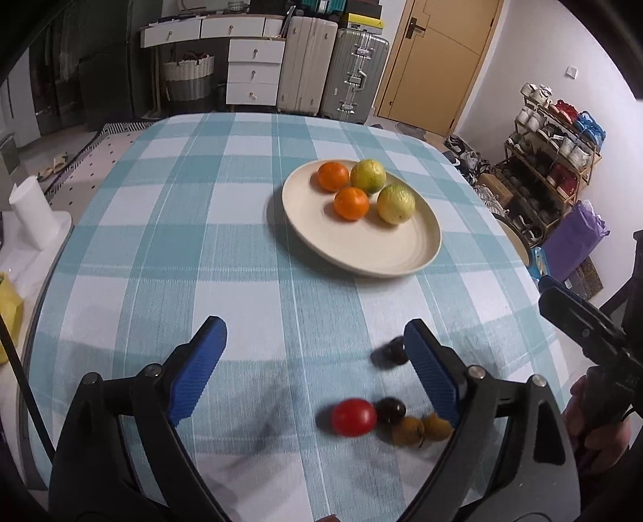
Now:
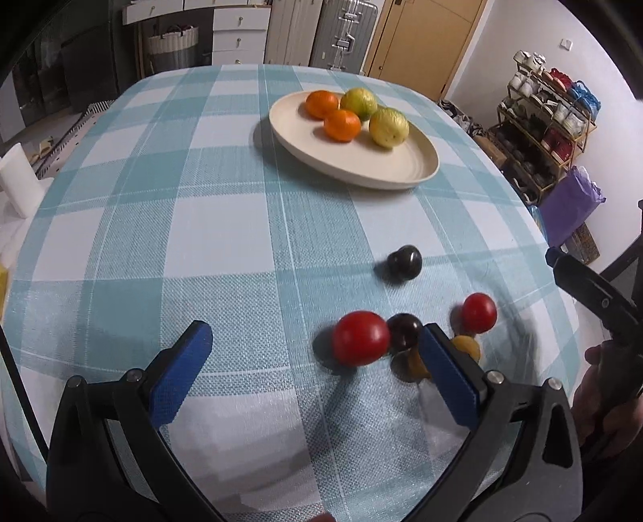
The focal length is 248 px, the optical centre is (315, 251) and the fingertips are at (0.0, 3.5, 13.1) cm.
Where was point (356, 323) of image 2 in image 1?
[350, 408]
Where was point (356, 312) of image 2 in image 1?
[350, 399]
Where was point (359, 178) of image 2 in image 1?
[364, 270]
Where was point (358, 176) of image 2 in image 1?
[363, 269]
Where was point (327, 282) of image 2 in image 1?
[330, 368]
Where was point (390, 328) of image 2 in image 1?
[378, 410]
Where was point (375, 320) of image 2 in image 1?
[365, 405]
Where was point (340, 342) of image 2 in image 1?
[337, 422]
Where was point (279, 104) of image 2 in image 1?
[292, 178]
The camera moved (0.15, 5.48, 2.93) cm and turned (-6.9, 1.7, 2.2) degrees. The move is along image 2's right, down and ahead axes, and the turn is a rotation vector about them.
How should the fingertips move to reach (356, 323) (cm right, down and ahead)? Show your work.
In image 1: (350, 408)
Lens distortion: too large to triangulate
Estimated depth ≈ 13.7 cm
Right of the camera ≈ 2.4 cm
Down from the camera ≈ 4.2 cm
From the fingertips = (right, down, depth) − fingertips = (2.4, 4.2, 13.7) − (0.0, 3.5, 13.1) = (2.4, 0.7, 0.6) cm
Between the fingers? maybe
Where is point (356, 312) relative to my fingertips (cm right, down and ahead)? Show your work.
In image 1: (350, 399)
Lens distortion: too large to triangulate
Estimated depth ≈ 14.5 cm
Right of the camera ≈ 2.5 cm
Down from the camera ≈ 3.7 cm
From the fingertips = (right, down, depth) − fingertips = (2.5, 3.7, 14.5) − (0.0, 3.5, 13.1) = (2.5, 0.2, 1.4) cm
Between the fingers? maybe
